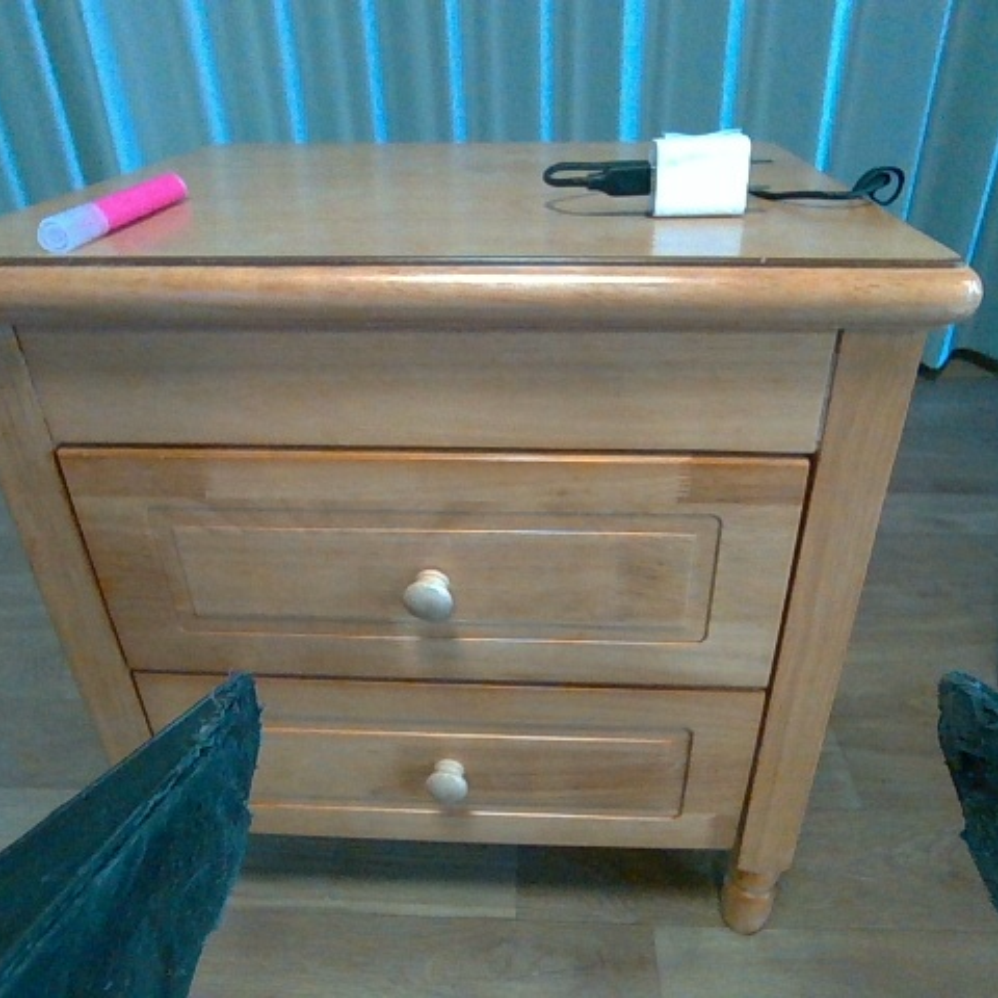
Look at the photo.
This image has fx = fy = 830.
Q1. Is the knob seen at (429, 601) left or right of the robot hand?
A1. left

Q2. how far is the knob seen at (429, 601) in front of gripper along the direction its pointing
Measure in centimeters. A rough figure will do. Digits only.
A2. 26

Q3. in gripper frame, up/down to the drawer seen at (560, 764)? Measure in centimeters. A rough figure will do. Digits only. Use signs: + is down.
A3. +32

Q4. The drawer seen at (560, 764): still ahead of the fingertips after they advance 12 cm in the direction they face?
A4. yep

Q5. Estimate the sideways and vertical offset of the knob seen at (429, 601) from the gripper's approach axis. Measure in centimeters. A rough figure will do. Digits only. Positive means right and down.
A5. (-5, +18)

